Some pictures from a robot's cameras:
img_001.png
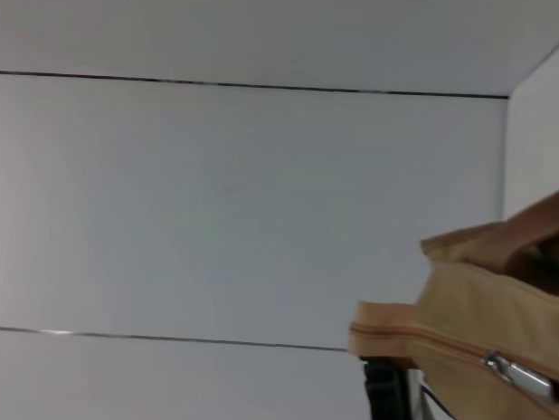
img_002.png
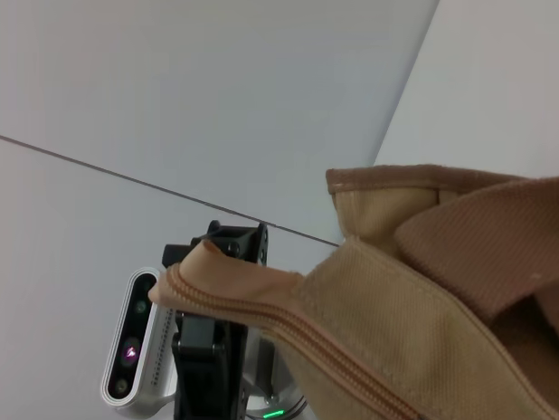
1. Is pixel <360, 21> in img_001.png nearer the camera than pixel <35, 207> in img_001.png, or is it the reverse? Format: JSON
{"estimate": "pixel <360, 21> in img_001.png"}
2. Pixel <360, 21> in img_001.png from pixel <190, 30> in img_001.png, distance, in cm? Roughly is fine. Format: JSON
{"estimate_cm": 22}
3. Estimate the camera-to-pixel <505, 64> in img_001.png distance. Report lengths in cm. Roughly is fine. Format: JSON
{"estimate_cm": 74}
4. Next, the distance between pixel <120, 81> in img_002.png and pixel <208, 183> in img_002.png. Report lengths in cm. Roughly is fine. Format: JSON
{"estimate_cm": 17}
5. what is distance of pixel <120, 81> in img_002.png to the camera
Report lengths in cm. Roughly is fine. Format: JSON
{"estimate_cm": 68}
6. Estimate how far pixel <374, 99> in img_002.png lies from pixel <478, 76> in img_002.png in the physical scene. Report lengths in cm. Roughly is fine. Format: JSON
{"estimate_cm": 18}
